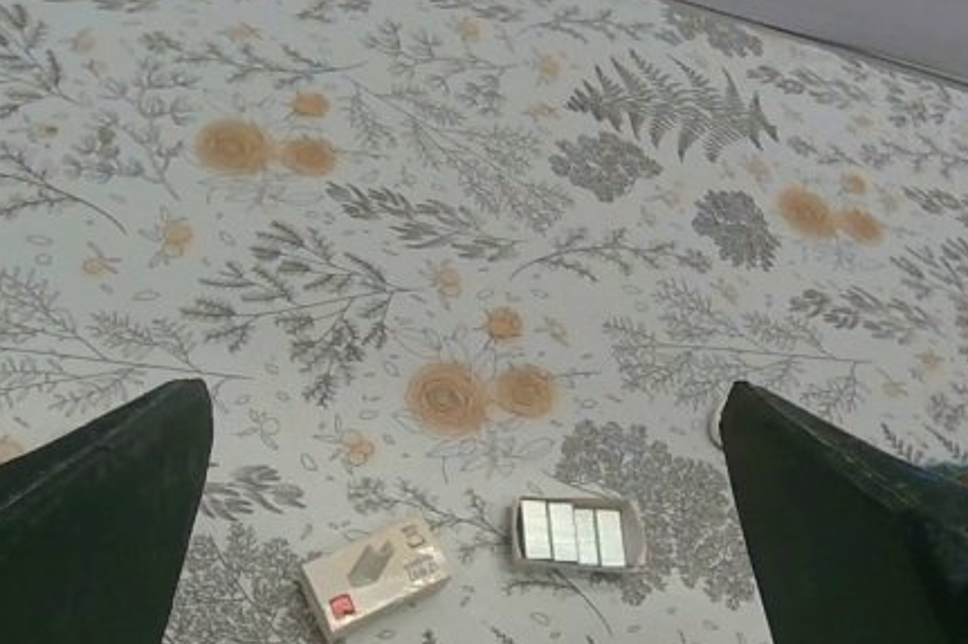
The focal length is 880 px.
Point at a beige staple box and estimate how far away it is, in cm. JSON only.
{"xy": [396, 566], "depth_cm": 35.7}
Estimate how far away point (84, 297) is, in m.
0.41
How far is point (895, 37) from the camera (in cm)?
71.0
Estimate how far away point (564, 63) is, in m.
0.59
